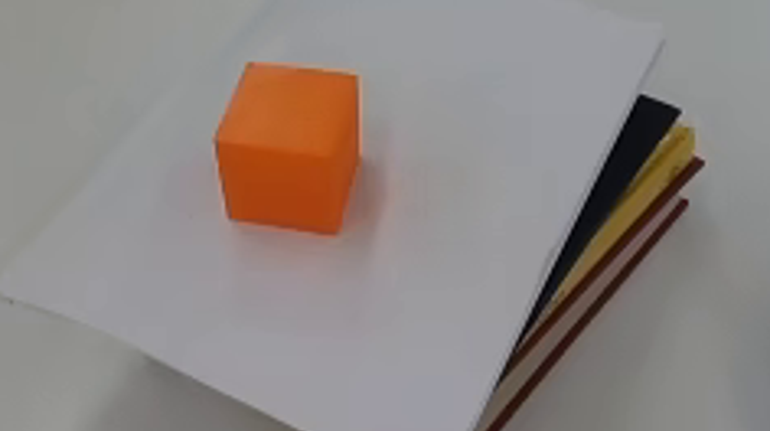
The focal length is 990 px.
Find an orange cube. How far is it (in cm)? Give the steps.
Position in the image: (288, 145)
Endpoints: (280, 225), (297, 66)
Size in the image = √((297 − 280)² + (225 − 66)²) = 160 px
Actual size ≈ 6.9 cm
Depth = focal length × actual size ÷ size in the image = 990 × 6.9 ÷ 160 = 42.7 cm
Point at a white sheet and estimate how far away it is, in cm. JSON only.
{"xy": [429, 239], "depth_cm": 41.9}
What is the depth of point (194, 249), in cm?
42.5
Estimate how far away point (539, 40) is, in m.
0.500
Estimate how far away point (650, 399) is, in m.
0.474
